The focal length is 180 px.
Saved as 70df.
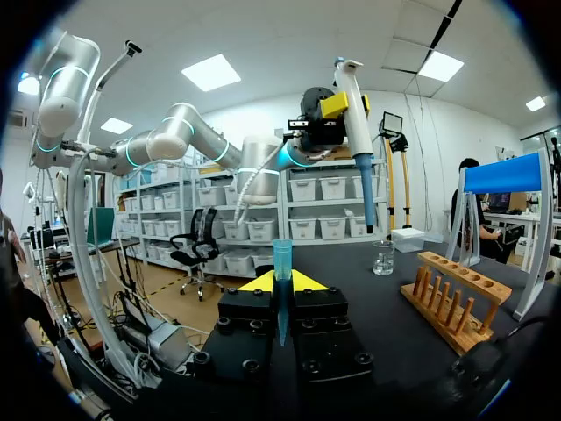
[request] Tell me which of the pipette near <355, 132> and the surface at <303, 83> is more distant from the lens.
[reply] the surface at <303, 83>
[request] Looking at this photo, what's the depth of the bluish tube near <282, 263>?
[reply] 11 centimetres
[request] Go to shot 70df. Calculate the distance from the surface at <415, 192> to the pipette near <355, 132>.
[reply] 265 centimetres
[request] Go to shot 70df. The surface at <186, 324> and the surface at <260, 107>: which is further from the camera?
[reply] the surface at <260, 107>
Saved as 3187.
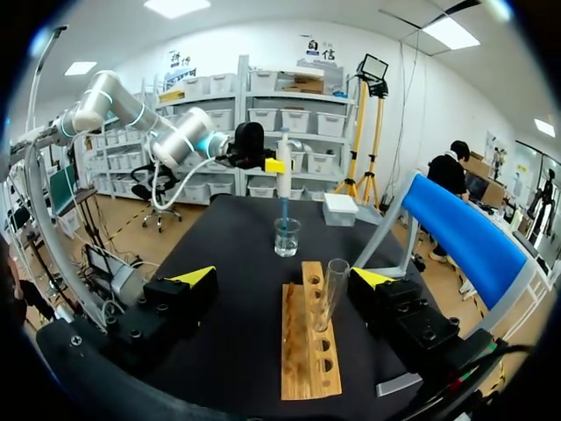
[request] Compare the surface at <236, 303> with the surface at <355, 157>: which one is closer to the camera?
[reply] the surface at <236, 303>
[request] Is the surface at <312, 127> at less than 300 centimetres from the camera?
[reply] yes
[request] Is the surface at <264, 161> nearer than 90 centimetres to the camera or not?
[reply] yes
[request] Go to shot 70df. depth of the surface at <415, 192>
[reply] 214 centimetres
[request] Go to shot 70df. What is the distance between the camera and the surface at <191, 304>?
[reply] 149 centimetres
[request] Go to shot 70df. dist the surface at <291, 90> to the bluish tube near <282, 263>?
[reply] 292 centimetres
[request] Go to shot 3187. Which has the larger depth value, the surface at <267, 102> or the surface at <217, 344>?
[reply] the surface at <267, 102>
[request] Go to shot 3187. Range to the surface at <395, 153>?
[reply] 217 centimetres
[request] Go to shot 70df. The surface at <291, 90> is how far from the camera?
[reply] 243 centimetres
